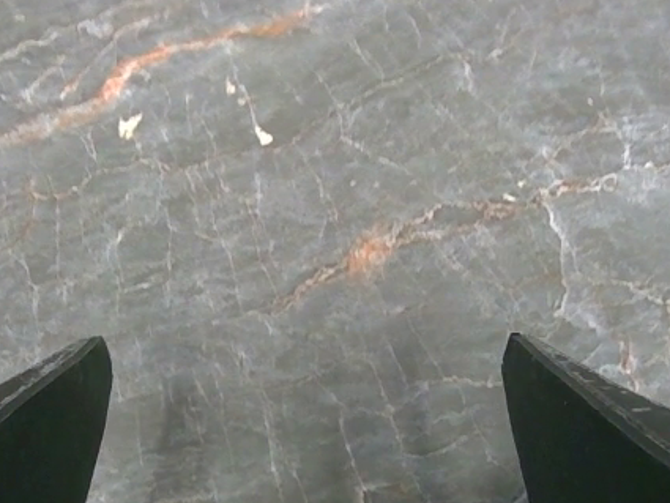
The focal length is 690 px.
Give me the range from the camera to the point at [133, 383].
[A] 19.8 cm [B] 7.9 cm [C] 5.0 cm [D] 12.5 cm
A
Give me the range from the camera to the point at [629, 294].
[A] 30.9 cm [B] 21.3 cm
B
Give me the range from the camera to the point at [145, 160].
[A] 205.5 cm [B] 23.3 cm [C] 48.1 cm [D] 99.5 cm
B
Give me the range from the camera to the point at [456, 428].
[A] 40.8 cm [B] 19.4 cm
B
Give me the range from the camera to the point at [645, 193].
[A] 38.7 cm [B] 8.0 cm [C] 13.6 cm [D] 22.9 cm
D
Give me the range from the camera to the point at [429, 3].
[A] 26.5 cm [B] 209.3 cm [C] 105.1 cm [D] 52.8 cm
A
